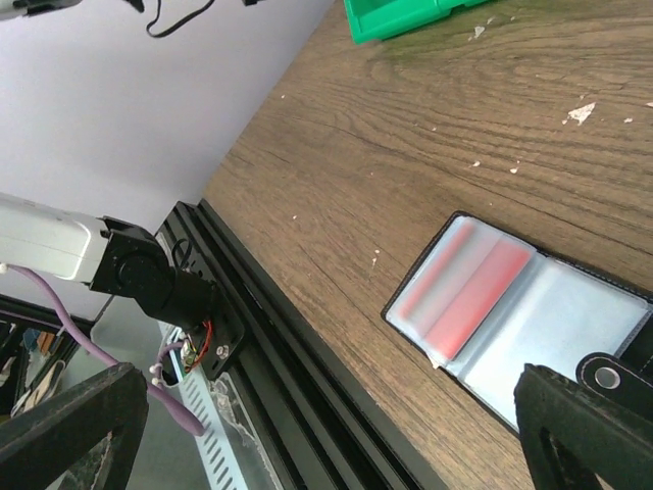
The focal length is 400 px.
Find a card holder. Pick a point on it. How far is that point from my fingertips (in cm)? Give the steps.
Where the fingertips would meet: at (331, 388), depth ≈ 9.5 cm
Card holder: at (488, 303), depth ≈ 25.3 cm
Forward = object depth − fingertip depth = 25.3 − 9.5 = 15.8 cm
Right of the fingertips ≈ 10.3 cm
Down from the fingertips ≈ 0.3 cm
Distance = √(forward² + right² + down²) = √(15.8² + 10.3² + 0.3²) = 18.9 cm
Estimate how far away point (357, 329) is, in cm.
33.2
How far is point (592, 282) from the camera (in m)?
0.223
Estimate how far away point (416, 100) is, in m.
0.408
